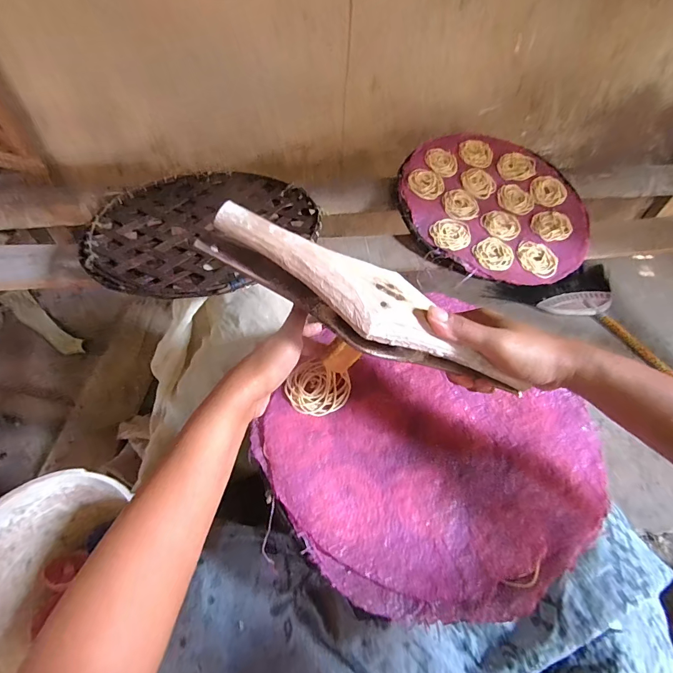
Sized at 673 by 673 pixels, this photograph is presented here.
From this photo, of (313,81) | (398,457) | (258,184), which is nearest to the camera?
(398,457)

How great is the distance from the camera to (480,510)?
0.36 meters

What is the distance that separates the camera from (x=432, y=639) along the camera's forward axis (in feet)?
1.28

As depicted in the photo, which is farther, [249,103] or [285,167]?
[285,167]

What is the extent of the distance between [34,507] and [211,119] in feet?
2.75

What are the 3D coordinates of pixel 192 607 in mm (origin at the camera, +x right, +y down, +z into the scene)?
(-137, 260, 369)

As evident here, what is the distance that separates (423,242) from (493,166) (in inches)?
10.05

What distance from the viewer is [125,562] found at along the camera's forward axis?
247 mm

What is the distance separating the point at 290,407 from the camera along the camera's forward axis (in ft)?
1.37

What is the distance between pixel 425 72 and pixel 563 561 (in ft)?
3.06

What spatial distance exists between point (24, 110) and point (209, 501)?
1.01m

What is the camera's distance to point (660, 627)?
1.251 feet

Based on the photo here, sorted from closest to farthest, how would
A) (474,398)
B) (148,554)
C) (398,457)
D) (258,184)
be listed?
1. (148,554)
2. (398,457)
3. (474,398)
4. (258,184)

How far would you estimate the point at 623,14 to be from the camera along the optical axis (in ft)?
2.53

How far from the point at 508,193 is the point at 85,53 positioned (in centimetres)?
87.4

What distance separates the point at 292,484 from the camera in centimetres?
36.2

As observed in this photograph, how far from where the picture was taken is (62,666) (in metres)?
0.21

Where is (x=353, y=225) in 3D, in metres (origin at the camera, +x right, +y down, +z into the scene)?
(0.053, -0.319, 1.102)

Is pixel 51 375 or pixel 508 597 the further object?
pixel 51 375

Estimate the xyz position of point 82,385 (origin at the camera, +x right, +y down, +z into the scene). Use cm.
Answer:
(-55.8, 10.8, 85.3)

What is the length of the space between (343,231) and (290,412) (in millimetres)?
795

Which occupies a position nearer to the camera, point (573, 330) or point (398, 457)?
point (398, 457)

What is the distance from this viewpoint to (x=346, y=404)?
430mm
